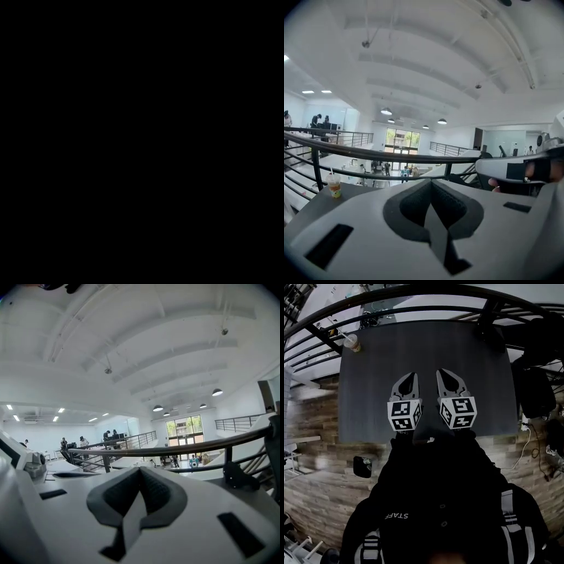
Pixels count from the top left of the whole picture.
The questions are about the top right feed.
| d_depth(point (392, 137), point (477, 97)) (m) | 3.1 |
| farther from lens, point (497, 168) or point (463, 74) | point (463, 74) |
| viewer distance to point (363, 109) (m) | 4.1 |
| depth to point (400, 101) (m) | 4.9 |
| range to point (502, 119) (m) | 2.7 |
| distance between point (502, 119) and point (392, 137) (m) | 7.3 |
